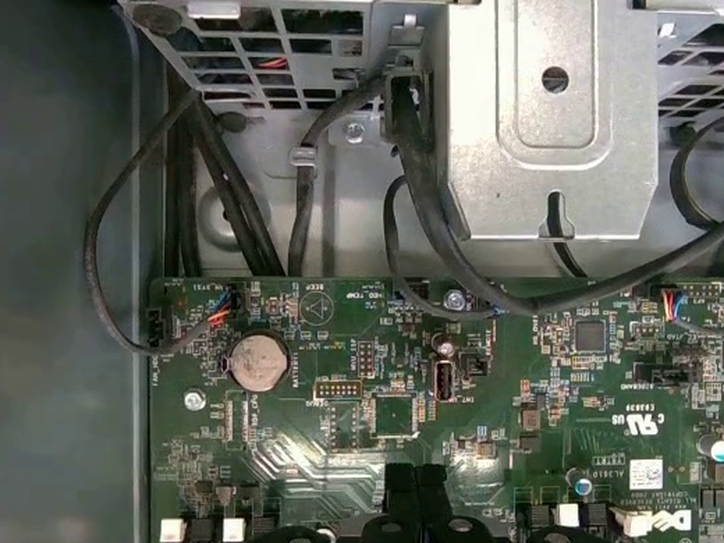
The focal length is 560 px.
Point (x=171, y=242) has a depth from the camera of 213 millimetres.
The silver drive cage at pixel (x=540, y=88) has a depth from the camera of 121 millimetres.
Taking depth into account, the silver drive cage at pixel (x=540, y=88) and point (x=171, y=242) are 148 millimetres apart.
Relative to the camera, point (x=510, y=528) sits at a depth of 203 millimetres.
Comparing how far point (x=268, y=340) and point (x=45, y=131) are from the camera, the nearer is point (x=45, y=131).
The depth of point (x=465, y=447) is 204 millimetres.
